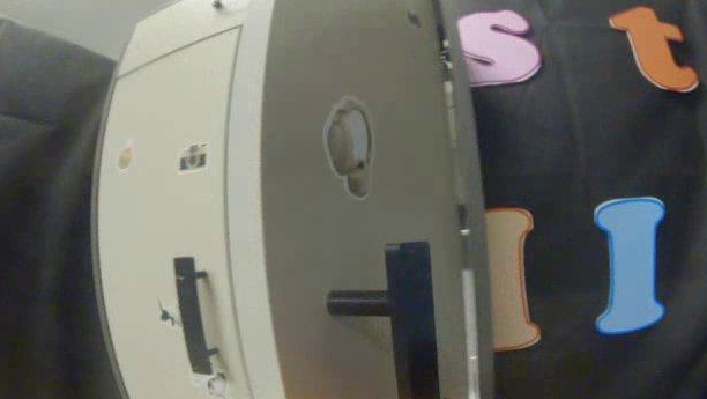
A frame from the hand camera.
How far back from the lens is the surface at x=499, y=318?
Approx. 0.636 m.
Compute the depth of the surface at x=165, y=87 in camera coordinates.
Approx. 0.211 m.
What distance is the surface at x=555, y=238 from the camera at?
Approx. 0.629 m.
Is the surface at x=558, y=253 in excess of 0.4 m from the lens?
Yes.
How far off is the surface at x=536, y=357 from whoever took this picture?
Approx. 0.609 m.
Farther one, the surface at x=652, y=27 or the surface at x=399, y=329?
The surface at x=652, y=27.
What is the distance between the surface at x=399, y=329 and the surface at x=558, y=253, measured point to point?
Approx. 0.641 m.
